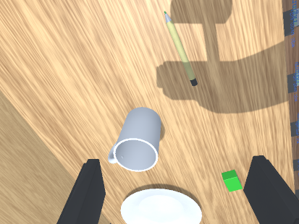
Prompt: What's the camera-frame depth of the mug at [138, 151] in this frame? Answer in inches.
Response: 13.9

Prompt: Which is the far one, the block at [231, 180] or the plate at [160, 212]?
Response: plate

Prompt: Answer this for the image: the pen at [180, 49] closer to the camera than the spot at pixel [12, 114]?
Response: yes

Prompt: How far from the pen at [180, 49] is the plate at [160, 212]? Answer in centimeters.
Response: 44.0

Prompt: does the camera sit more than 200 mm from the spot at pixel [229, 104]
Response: yes

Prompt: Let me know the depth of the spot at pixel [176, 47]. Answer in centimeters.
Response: 28.5

